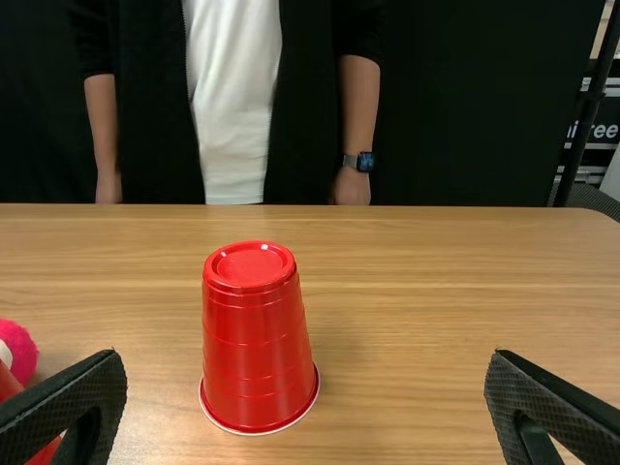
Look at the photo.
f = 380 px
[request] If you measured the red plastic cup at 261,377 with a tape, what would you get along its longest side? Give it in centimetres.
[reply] 13.7 cm.
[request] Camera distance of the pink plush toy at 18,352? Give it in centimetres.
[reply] 27.8 cm.
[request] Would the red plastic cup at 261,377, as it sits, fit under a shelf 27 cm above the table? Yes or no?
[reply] Yes.
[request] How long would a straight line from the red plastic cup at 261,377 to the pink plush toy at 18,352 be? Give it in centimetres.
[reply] 18.6 cm.
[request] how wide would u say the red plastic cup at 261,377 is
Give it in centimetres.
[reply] 7.3 cm.
